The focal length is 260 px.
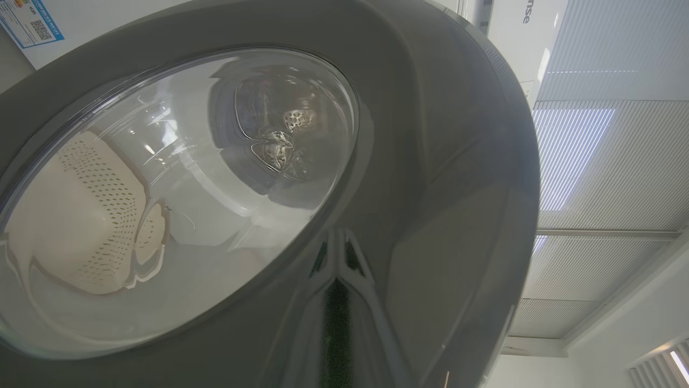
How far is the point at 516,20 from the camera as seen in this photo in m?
0.282
